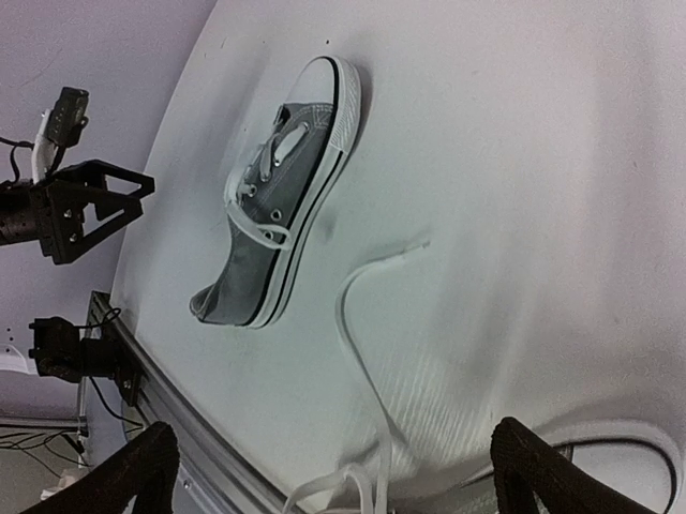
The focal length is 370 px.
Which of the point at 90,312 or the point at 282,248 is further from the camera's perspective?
the point at 90,312

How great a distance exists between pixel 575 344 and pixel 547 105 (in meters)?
0.150

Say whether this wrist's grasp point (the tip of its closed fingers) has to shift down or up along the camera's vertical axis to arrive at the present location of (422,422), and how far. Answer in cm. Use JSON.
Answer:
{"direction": "down", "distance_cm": 5.5}

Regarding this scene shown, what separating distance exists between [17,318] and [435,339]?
75.0 cm

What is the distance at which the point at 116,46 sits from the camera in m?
0.559

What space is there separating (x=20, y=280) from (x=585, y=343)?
814mm

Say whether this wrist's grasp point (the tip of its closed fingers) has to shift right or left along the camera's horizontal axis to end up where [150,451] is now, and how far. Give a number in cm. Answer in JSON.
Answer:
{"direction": "left", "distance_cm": 5.0}

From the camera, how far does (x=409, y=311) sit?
24.0 cm

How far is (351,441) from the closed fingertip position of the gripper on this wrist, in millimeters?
175

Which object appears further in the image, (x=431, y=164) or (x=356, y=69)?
(x=356, y=69)

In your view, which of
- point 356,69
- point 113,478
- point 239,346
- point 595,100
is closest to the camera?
point 113,478

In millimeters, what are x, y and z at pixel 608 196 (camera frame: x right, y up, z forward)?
(156, 35, 170)

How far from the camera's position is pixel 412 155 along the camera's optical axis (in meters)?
0.262

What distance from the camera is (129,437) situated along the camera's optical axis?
47.2 centimetres

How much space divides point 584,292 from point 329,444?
0.208 m

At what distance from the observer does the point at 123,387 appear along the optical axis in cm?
47.5

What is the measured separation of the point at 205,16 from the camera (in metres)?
0.680

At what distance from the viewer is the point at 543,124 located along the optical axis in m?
0.201

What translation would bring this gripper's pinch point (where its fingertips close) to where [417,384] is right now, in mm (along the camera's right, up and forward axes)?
(51, -31, 132)

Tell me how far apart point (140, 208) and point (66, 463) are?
731 mm

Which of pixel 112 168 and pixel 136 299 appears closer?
pixel 112 168

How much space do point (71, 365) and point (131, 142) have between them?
43.5 cm

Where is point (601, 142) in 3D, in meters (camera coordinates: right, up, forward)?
(0.160, 0.069, 0.175)

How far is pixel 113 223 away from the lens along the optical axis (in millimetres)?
266

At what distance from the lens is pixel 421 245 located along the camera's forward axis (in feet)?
0.802

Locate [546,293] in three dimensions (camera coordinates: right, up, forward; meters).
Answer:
(0.119, -0.021, 0.186)

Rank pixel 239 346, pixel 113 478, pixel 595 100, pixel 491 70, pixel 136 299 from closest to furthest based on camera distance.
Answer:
pixel 113 478 < pixel 595 100 < pixel 491 70 < pixel 239 346 < pixel 136 299
